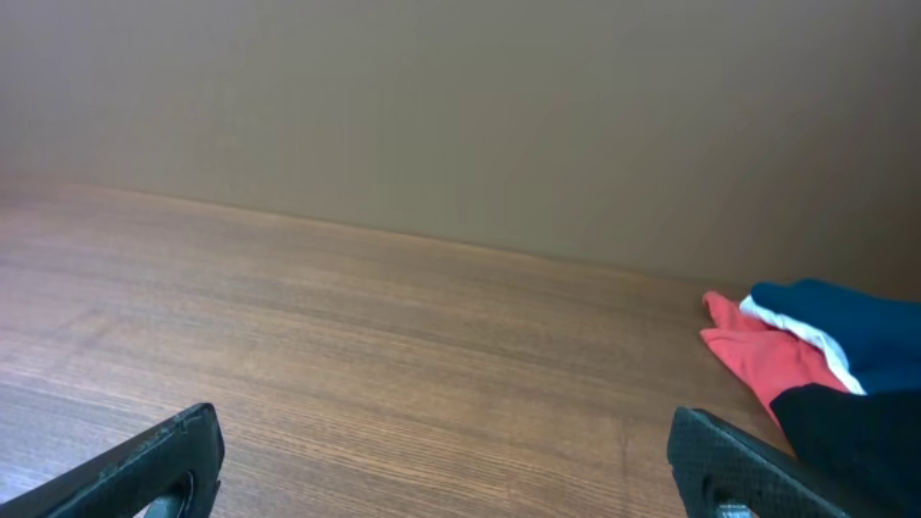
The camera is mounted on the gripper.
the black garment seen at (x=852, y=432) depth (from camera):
31.6 cm
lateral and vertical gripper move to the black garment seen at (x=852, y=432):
right 27.0 cm, then down 16.9 cm
